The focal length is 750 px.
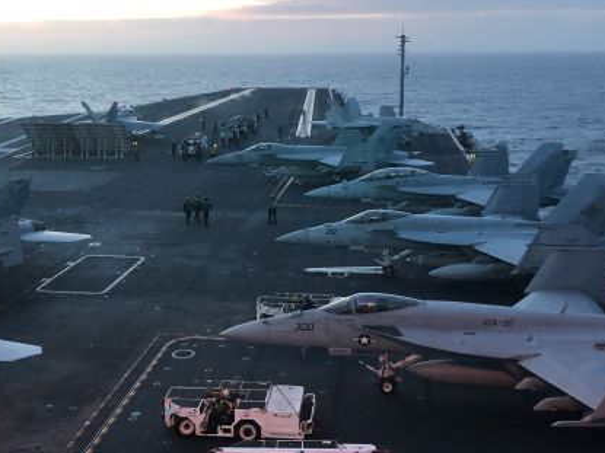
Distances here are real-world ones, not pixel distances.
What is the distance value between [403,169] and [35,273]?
74.1 feet

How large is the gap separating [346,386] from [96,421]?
7.57 m

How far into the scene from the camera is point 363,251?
40518 mm

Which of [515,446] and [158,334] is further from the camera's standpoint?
[158,334]

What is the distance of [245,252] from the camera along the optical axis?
1541 inches

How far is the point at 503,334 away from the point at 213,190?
36417 millimetres

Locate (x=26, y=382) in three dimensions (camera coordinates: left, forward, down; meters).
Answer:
(8.70, 23.77, 4.92)

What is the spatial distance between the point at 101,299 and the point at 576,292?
1883 centimetres

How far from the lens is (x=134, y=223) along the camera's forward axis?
45018 millimetres

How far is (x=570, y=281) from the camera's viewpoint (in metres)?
27.4

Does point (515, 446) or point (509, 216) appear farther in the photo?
point (509, 216)

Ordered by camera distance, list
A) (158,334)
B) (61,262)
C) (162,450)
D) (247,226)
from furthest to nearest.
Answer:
(247,226) → (61,262) → (158,334) → (162,450)

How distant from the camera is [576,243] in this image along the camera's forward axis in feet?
100

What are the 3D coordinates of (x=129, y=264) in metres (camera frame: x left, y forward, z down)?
(8.48, 36.75, 1.85)

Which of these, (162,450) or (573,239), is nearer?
(162,450)

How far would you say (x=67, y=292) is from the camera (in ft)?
107

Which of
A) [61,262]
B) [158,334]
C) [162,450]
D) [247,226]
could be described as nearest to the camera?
[162,450]

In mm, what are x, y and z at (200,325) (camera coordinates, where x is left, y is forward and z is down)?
(3896, 28783, 3776)

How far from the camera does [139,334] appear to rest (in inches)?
1097

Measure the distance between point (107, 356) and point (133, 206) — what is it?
82.1ft

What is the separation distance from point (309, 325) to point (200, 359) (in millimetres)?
4618

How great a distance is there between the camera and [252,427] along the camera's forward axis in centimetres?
1967

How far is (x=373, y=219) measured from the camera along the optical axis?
35.4m
